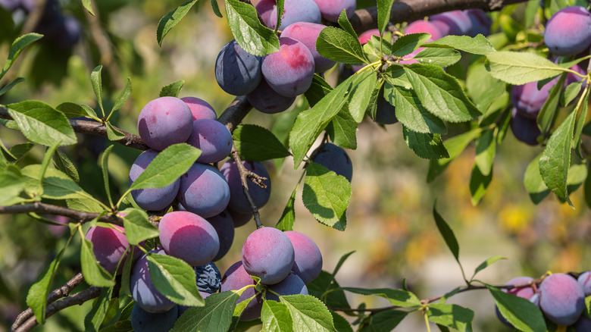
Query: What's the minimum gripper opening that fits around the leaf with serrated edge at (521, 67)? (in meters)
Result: approximately 0.024 m
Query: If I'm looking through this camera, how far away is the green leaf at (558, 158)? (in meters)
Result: approximately 0.590 m
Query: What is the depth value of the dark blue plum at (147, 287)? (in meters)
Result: approximately 0.493 m
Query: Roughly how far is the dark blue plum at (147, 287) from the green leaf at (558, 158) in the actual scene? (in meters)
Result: approximately 0.323 m
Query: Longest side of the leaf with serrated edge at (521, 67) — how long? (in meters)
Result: approximately 0.058 m
